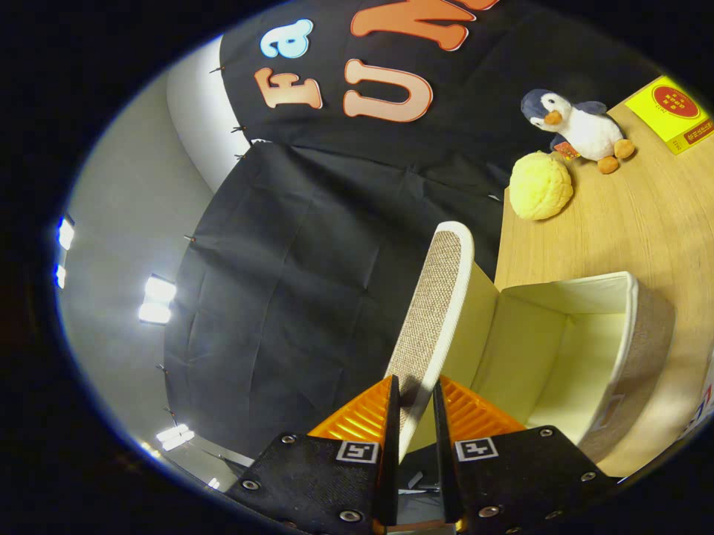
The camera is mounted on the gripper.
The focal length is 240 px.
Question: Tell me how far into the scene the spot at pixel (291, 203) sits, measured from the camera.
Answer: approx. 43.7 inches

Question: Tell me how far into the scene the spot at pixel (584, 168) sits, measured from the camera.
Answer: approx. 12.0 inches

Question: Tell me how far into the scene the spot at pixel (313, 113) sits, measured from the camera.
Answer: approx. 33.3 inches

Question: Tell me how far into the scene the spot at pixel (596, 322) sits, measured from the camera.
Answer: approx. 8.4 inches

